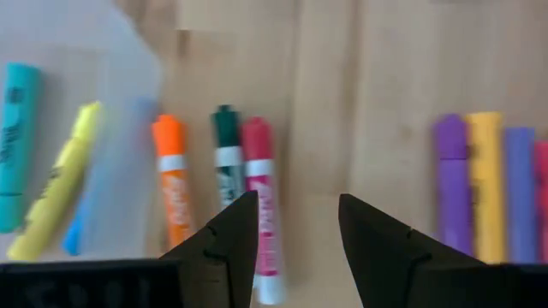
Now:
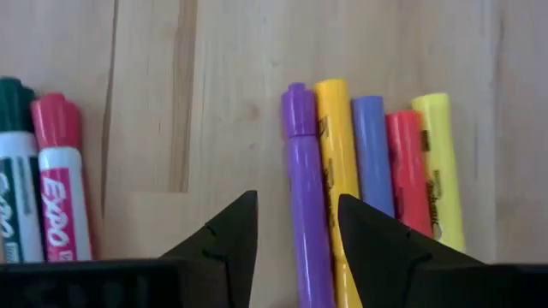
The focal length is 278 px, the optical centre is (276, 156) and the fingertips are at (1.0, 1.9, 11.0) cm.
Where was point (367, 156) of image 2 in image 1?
[515, 180]
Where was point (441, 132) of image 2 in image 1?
out of view
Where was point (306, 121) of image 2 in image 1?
[457, 146]
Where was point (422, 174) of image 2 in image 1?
out of view
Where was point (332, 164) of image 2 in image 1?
[481, 184]
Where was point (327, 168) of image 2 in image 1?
[474, 187]
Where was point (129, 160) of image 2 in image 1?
[305, 167]
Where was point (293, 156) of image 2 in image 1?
[443, 175]
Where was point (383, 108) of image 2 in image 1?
[534, 139]
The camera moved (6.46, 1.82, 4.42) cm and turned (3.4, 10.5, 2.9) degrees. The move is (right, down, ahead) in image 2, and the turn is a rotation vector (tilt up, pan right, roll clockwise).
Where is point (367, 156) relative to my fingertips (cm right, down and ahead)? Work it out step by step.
Same point in image 1: (515, 180)
Lens distortion: small
With the camera's turn undone = (515, 180) rotated by (-3.4, -10.5, -2.9) degrees = (440, 183)
Disparity in x = 440 - 367 = 73 px
Pixels from centre = 440 - 276 = 164 px
Depth = (focal length * move right - pixels from centre * move ahead) / disparity = (278 * 6.46 - 164 * 4.42) / 73 = (1795.88 - 724.88) / 73 = 1071 / 73 = 14.7 cm
Right of the camera = (x - centre x) * depth / focal length = (367 - 276) * 14.7 / 278 = 4.8 cm
Down from the camera = (y - centre y) * depth / focal length = (156 - 156) * 14.7 / 278 = 0.0 cm
From the fingertips = (right, down, depth) - fingertips = (4.8, 0.0, 14.7) - (1.0, 1.9, 11.0) = (3.8, -1.9, 3.7) cm
If I closed now, would that point be between the fingertips? no
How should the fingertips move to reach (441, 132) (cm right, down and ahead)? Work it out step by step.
Same point in image 1: out of view, so can't triangulate
Depth by eye: about 14.7 cm
Right of the camera = (x - centre x) * depth / focal length = (441 - 276) * 14.7 / 278 = 8.7 cm
Down from the camera = (y - centre y) * depth / focal length = (132 - 156) * 14.7 / 278 = -1.3 cm
From the fingertips = (right, down, depth) - fingertips = (8.7, -1.3, 14.7) - (1.0, 1.9, 11.0) = (7.7, -3.2, 3.7) cm
If I closed now, would that point be between the fingertips? no
